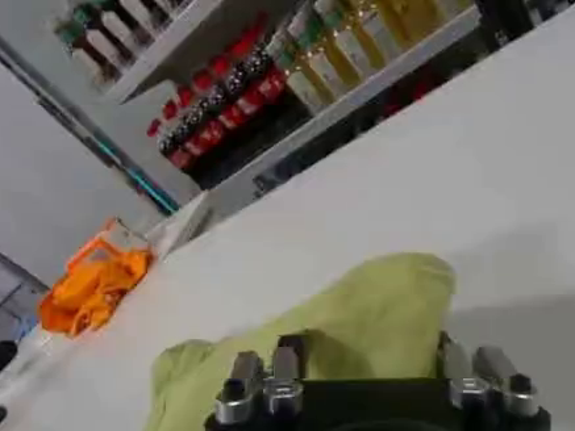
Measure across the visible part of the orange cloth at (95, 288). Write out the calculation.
Real size ≈ 20.9 cm
Endpoints: (54, 330), (133, 251)
Size in pixels = √((133 - 54)² + (330 - 251)²) = 112 px
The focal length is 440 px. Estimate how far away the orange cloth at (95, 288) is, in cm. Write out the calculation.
Depth = focal length × real size / size in pixels = 440 × 20.9 / 112 = 82.1 cm
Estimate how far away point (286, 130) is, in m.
1.114
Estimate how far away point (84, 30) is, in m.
1.068
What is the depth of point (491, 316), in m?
0.224
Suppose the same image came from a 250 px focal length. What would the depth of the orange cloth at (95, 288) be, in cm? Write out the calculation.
Depth = focal length × real size / size in pixels = 250 × 20.9 / 112 = 46.7 cm
